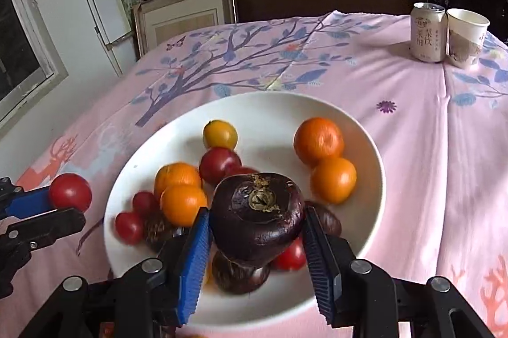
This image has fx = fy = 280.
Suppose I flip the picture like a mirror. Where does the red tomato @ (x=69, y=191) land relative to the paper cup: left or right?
right

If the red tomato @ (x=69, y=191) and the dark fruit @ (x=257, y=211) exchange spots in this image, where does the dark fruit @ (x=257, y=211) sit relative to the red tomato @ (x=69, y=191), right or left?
left

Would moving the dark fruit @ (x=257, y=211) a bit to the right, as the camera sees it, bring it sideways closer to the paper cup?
yes

